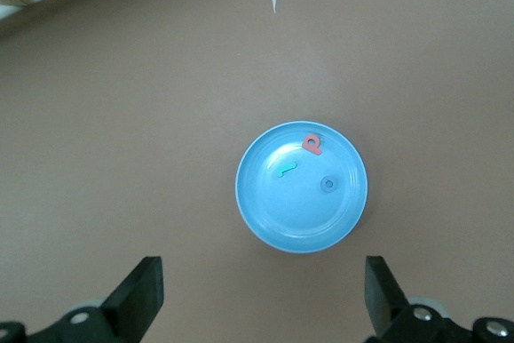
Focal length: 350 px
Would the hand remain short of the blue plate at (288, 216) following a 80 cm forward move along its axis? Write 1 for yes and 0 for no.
0
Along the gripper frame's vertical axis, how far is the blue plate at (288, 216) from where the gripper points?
It's 9.5 cm down.
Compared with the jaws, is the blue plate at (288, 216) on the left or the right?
Looks like right.
